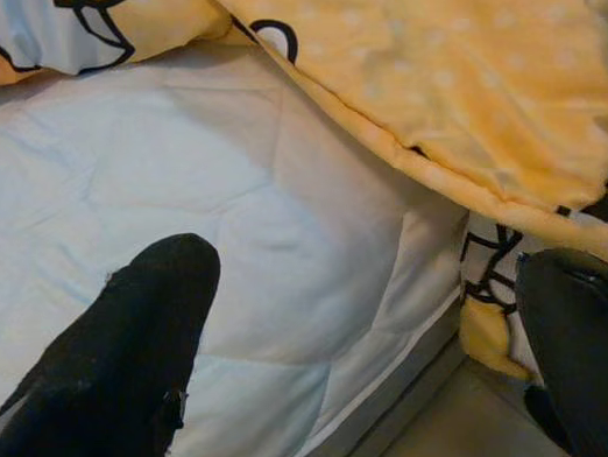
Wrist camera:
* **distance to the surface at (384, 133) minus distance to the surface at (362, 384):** -6.0 cm
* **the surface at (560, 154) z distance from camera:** 24.2 cm
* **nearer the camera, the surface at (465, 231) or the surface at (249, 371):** the surface at (249, 371)
